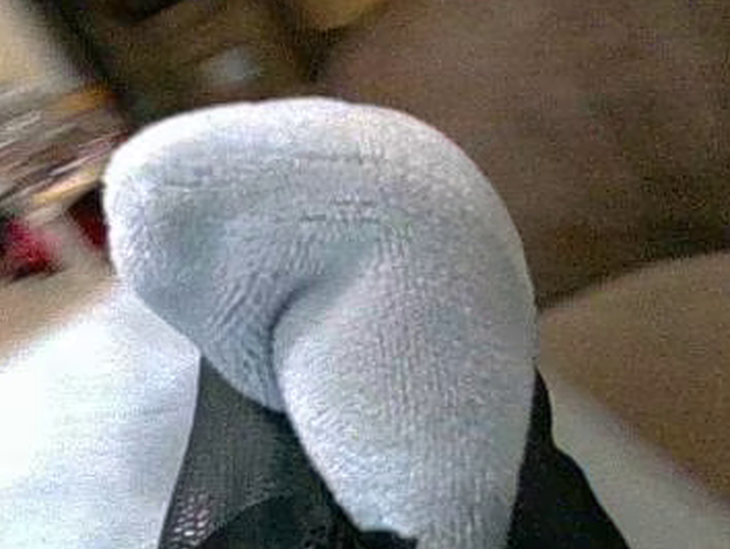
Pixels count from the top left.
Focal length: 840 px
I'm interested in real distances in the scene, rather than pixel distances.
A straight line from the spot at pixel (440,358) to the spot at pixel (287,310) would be 1.2 cm long.
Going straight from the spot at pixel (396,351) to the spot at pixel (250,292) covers 1.2 cm.
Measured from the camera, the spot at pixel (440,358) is 6.2 cm away.
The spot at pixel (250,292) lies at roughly 6.4 cm from the camera.
